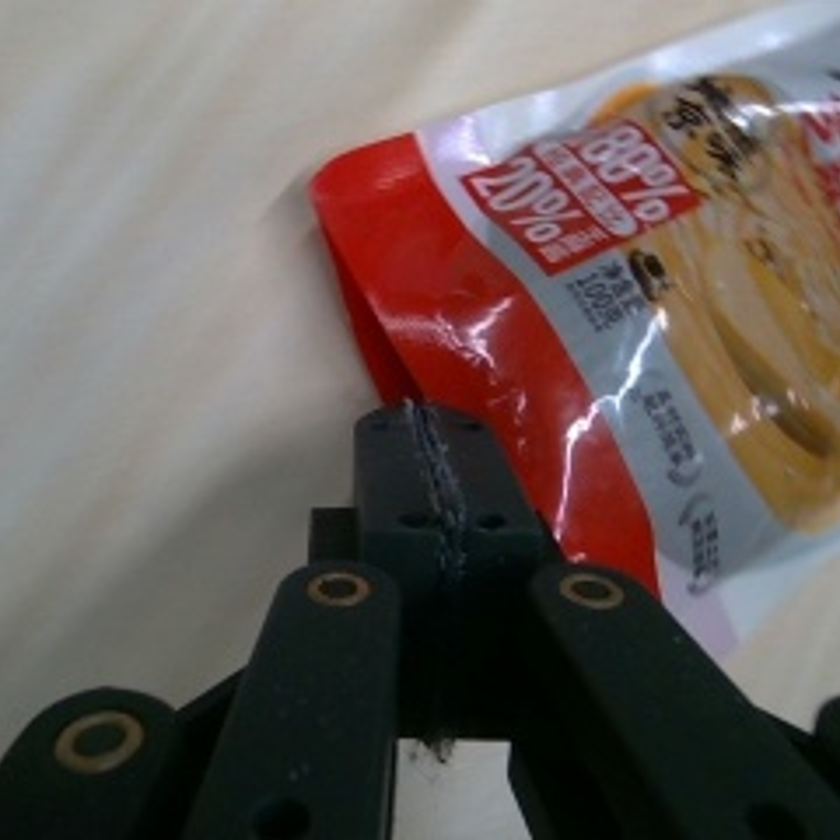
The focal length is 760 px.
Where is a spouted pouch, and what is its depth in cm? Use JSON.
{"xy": [764, 299], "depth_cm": 12.4}
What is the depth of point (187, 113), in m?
0.121
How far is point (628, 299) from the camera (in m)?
0.119
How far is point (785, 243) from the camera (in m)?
0.127
